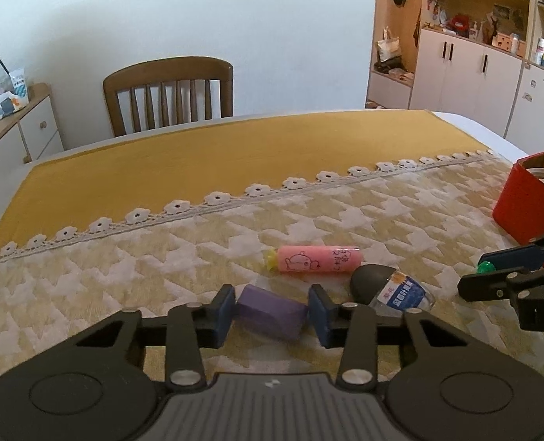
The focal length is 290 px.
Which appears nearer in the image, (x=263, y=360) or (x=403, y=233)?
(x=263, y=360)

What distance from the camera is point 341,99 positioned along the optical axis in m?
1.197

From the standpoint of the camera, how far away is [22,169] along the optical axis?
0.305 metres

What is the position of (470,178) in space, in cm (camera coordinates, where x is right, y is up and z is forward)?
(24.1, 5.2, 29.4)

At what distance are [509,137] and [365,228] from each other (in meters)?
2.084

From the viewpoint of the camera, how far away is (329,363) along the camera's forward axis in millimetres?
138

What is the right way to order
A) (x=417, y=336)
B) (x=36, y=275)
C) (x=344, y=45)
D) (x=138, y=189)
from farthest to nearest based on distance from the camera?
(x=344, y=45) → (x=138, y=189) → (x=36, y=275) → (x=417, y=336)

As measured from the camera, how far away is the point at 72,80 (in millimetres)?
735

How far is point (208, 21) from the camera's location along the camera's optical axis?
81.0 centimetres

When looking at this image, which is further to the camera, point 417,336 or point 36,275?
point 36,275

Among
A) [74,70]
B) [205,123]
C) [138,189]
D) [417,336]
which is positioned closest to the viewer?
[417,336]

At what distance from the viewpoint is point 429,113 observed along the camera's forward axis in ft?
1.558

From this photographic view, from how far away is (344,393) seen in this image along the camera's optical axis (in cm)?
5.3

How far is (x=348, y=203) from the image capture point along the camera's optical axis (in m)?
0.245

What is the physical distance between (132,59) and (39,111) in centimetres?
35.1

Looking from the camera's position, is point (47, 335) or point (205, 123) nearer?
point (47, 335)

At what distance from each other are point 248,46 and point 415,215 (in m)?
0.949

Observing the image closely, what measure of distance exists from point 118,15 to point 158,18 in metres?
0.138

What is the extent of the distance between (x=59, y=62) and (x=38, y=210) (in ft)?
2.700

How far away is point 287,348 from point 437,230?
6.38 inches

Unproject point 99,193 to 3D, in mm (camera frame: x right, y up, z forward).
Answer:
(-171, 27, 255)

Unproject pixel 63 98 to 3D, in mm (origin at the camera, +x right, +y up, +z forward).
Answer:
(-716, 423, 756)

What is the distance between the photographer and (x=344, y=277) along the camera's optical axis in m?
0.182
